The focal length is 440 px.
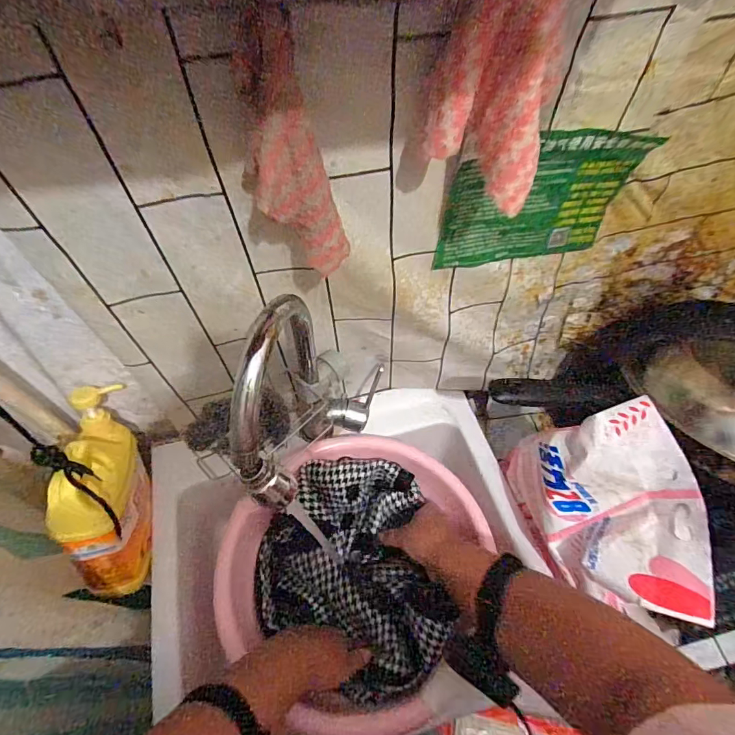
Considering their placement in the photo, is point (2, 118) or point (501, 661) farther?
point (501, 661)

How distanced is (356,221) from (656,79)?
290 millimetres

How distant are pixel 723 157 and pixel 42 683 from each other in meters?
0.87

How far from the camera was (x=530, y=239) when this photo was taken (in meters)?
0.50

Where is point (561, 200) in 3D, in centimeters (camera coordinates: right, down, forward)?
(20.9, -17.9, 46.8)

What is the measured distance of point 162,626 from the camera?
1.689 ft

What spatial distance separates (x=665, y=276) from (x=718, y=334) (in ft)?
0.34

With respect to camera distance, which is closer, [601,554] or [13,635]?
[13,635]

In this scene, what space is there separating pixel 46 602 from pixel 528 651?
0.47 meters

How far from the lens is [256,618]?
541 mm

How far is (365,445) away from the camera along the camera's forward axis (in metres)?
0.63

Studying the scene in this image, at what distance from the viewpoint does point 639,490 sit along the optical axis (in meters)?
0.48

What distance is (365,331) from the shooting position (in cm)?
57.2

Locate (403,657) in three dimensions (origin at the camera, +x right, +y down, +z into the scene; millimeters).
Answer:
(43, 343, 516)

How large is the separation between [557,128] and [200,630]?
2.179ft

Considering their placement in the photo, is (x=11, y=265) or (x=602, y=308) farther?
(x=602, y=308)

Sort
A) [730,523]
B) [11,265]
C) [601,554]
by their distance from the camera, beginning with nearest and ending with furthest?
[11,265] < [601,554] < [730,523]

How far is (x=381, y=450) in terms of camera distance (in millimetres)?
630

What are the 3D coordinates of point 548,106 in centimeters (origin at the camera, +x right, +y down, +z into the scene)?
(15.6, -22.4, 37.5)

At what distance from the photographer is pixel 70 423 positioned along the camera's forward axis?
536 millimetres

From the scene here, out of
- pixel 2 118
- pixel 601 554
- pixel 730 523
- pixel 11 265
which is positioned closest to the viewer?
pixel 2 118

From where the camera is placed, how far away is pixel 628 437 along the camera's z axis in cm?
46.0

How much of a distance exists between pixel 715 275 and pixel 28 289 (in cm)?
86.7
